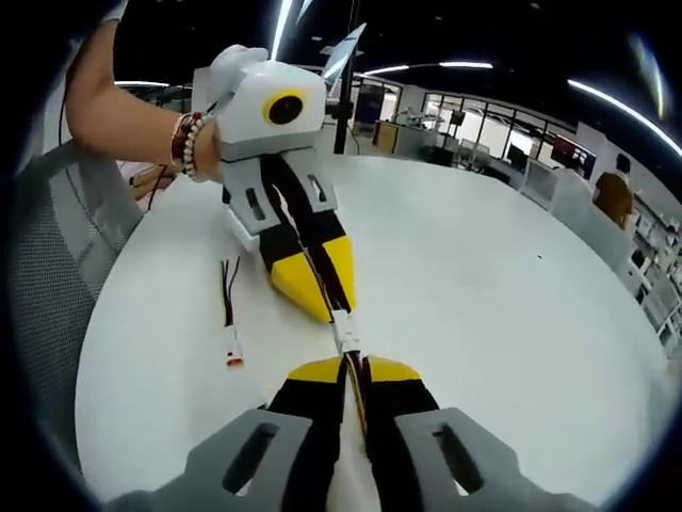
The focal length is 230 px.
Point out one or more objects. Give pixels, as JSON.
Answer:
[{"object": "grey mesh chair", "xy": [48, 289]}]

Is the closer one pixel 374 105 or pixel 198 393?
pixel 198 393

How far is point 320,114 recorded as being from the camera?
5.34 inches

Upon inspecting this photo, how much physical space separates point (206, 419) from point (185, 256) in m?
0.156

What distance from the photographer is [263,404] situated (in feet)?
0.316

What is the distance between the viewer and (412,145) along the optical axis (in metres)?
4.487

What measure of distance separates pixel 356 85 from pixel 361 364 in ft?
22.307

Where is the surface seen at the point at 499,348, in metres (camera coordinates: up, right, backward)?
(-0.072, 0.121, -0.143)

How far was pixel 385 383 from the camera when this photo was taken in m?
0.080

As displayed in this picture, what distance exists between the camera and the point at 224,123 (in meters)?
0.106

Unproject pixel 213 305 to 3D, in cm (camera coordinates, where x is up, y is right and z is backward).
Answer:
(-3.4, -10.1, -14.3)

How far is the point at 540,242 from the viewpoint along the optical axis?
0.344 m

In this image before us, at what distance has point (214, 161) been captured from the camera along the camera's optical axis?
0.149 metres

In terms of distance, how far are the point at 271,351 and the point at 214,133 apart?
163mm

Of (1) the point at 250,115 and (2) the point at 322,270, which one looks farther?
(2) the point at 322,270

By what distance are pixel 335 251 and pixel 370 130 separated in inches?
240.12

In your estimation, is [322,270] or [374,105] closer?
[322,270]

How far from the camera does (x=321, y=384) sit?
0.080m
